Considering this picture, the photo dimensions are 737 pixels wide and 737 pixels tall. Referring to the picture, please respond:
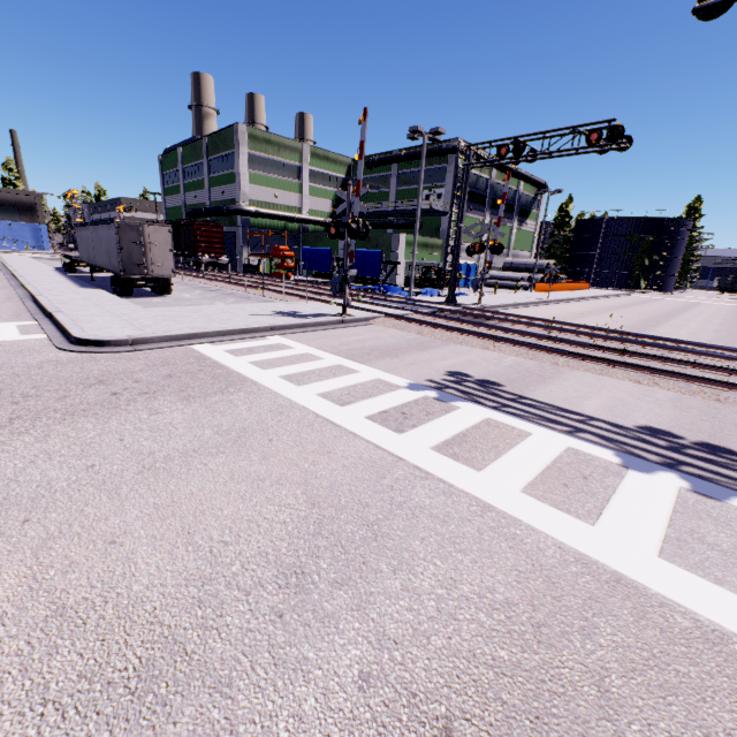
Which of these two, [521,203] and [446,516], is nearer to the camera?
[446,516]

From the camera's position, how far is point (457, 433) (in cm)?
611

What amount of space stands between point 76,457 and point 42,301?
45.6 ft

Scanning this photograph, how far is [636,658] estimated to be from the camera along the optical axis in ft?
8.87

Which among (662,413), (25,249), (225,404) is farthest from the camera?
(25,249)

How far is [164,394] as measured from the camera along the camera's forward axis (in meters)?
6.94

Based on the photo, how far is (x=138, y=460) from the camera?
4.78m

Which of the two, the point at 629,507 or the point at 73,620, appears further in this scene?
the point at 629,507

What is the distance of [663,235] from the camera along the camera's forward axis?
206ft

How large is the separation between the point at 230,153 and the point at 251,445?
44.6 metres

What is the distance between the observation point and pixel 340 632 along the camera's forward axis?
2750 millimetres

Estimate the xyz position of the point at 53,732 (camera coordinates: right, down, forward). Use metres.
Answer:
(-1.79, 2.07, 2.09)

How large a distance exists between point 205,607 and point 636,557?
4011mm

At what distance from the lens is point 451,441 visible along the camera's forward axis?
582cm

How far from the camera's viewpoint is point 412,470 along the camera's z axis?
195 inches

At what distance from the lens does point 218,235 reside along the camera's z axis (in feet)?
128

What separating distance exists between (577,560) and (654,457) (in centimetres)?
324

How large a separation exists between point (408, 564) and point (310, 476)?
1.74m

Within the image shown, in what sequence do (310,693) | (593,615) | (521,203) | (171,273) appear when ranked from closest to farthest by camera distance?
(310,693) → (593,615) → (171,273) → (521,203)

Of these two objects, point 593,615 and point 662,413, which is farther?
point 662,413

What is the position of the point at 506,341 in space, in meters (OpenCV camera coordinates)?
(4.79, -0.94, 12.82)

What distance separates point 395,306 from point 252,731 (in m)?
17.7

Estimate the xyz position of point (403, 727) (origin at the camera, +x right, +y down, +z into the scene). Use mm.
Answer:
(211, 2158, 2217)
